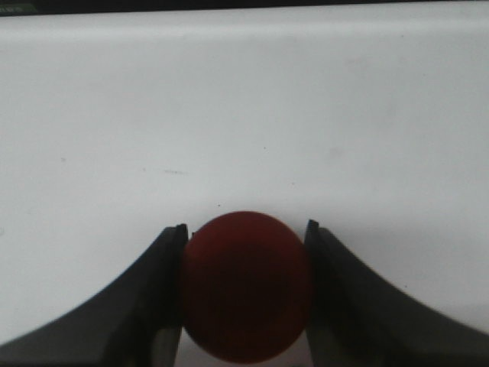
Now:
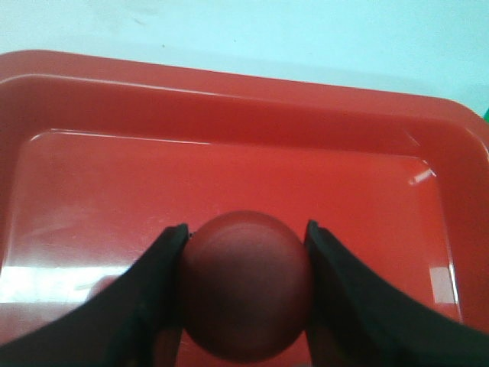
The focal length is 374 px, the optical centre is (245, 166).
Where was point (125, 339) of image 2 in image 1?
on the gripper
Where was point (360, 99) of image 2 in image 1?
out of view
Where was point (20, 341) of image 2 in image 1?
on the gripper
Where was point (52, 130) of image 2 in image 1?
out of view
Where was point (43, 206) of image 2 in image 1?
out of view
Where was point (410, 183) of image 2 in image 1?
out of view
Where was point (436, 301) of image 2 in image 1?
out of view
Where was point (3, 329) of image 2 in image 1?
out of view
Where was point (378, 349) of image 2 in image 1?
on the gripper
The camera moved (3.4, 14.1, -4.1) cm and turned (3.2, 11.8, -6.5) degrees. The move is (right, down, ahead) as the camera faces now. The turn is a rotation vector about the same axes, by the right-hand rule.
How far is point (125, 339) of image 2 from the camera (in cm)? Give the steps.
In image 1: it moves with the camera, so can't triangulate
Estimated depth ≈ 6.4 cm
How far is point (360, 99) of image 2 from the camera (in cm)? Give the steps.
In image 1: out of view, so can't triangulate
Estimated depth ≈ 18.8 cm
